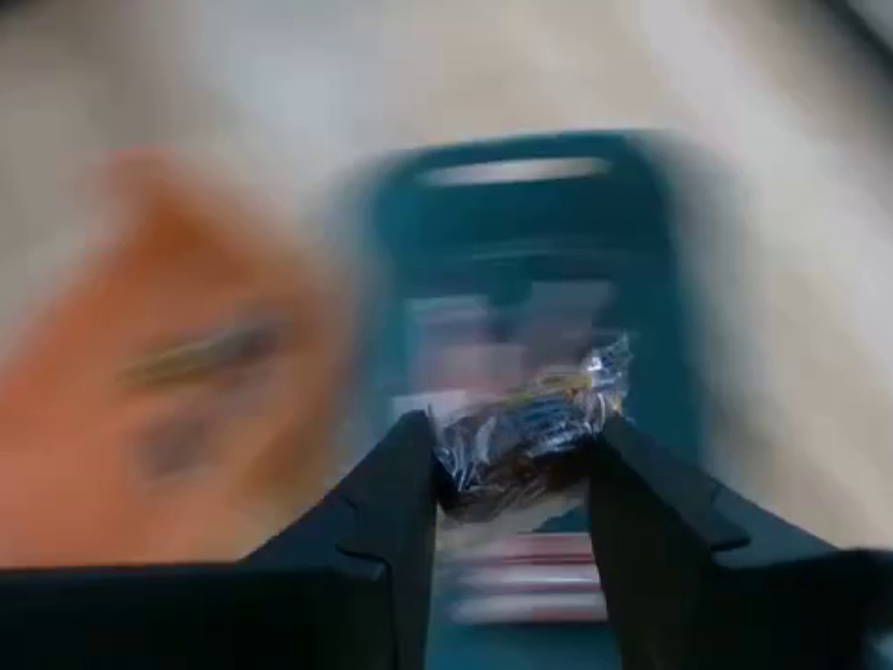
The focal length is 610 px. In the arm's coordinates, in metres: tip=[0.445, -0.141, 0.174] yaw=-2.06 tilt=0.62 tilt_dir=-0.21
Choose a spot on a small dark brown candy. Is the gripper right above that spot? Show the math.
Small dark brown candy: at (527, 447)
Spot straight below the gripper: (513, 439)
Offset right in the picture ≈ 0.004 m
Offset up in the picture ≈ -0.003 m
Picture right, in the arm's axes = (cos(yaw), sin(yaw)) = (cos(-2.06), sin(-2.06)) = (-0.470, -0.883)
Picture up, in the arm's axes = (-sin(yaw), cos(yaw)) = (0.883, -0.470)
Move = offset right × picture right + offset up × picture up = 0.004 × (-0.470, -0.883) + (-0.003) × (0.883, -0.470) = (-0.005, -0.002) m
Target = tip + move = (0.445, -0.141) + (-0.005, -0.002) = (0.440, -0.143) m
Length of the move = √((-0.005)² + (-0.002)²) = 0.005 m
Lined up (within 0.02 m)? 0.005 < 0.02, so yes
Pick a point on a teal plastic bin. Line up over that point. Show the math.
Teal plastic bin: at (519, 205)
Spot straight below the gripper: (513, 439)
Offset right in the picture ≈ -0.011 m
Offset up in the picture ≈ 0.125 m
Picture right, in the arm's axes = (cos(yaw), sin(yaw)) = (cos(-2.06), sin(-2.06)) = (-0.470, -0.883)
Picture up, in the arm's axes = (-sin(yaw), cos(yaw)) = (0.883, -0.470)
Move = offset right × picture right + offset up × picture up = -0.011 × (-0.470, -0.883) + 0.125 × (0.883, -0.470) = (0.116, -0.049) m
Target = tip + move = (0.445, -0.141) + (0.116, -0.049) = (0.561, -0.190) m
Length of the move = √(0.116² + (-0.049)²) = 0.126 m
Lined up to begin with (within 0.02 m)? 0.126 ≥ 0.02, so no
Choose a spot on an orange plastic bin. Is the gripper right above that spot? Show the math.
Orange plastic bin: at (127, 373)
Spot straight below the gripper: (513, 439)
Offset right in the picture ≈ -0.217 m
Offset up in the picture ≈ 0.046 m
Picture right, in the arm's axes = (cos(yaw), sin(yaw)) = (cos(-2.06), sin(-2.06)) = (-0.470, -0.883)
Picture up, in the arm's axes = (-sin(yaw), cos(yaw)) = (0.883, -0.470)
Move = offset right × picture right + offset up × picture up = -0.217 × (-0.470, -0.883) + 0.046 × (0.883, -0.470) = (0.143, 0.170) m
Target = tip + move = (0.445, -0.141) + (0.143, 0.170) = (0.588, 0.029) m
Length of the move = √(0.143² + 0.170²) = 0.222 m
Lined up (within 0.02 m)? 0.222 ≥ 0.02, so no
